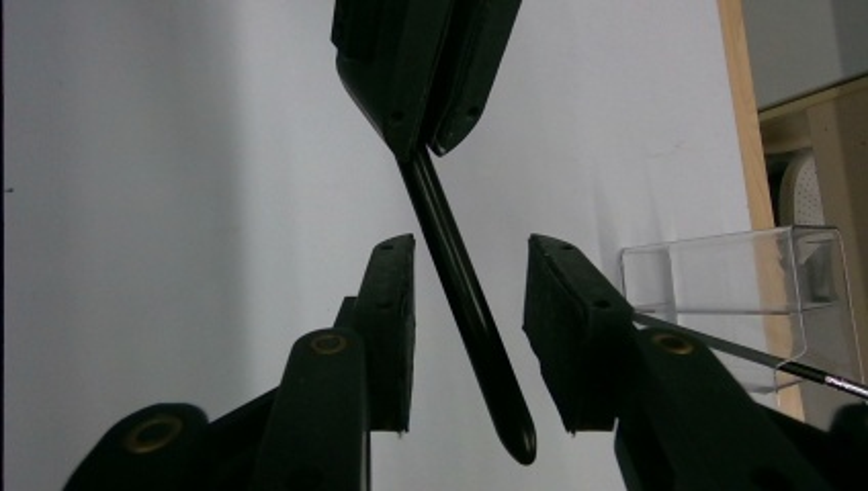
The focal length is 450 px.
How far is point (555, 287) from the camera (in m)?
0.084
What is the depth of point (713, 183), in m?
0.378
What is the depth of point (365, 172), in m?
0.219
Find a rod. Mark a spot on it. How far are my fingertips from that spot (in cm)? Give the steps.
Where the fingertips would meet: at (468, 271), depth ≈ 11.2 cm
Rod: at (484, 344), depth ≈ 8.7 cm
Ahead = object depth - fingertip depth = 8.7 - 11.2 = -2.5 cm
Right of the fingertips ≈ 0.1 cm
Down from the fingertips ≈ 1.3 cm
Total distance = sqrt(ahead^2 + right^2 + down^2) = sqrt((-2.5)^2 + 0.1^2 + 1.3^2) = 2.8 cm
